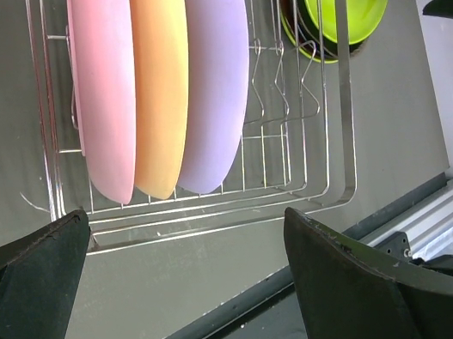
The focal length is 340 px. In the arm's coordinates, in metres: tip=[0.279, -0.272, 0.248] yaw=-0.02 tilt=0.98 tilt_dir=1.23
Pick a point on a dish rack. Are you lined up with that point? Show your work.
Dish rack: pixel (290, 149)
Going straight down, the gripper lands at: (96, 199)
Error right in the image ≈ 0.260 m
Error up in the image ≈ 0.062 m
Image right, in the arm's axes = (cos(yaw), sin(yaw)) = (cos(-0.02), sin(-0.02)) = (1.000, -0.020)
Image up, in the arm's axes = (-sin(yaw), cos(yaw)) = (0.020, 1.000)
Move = error right · image right + error up · image up = 0.260 · (1.000, -0.020) + 0.062 · (0.020, 1.000) = (0.261, 0.057) m
Target = tip + move = (0.279, -0.272) + (0.261, 0.057) = (0.540, -0.215) m
Length of the move = √(0.261² + 0.057²) = 0.267 m
Lined up (within 0.02 m)? 0.267 ≥ 0.02, so no
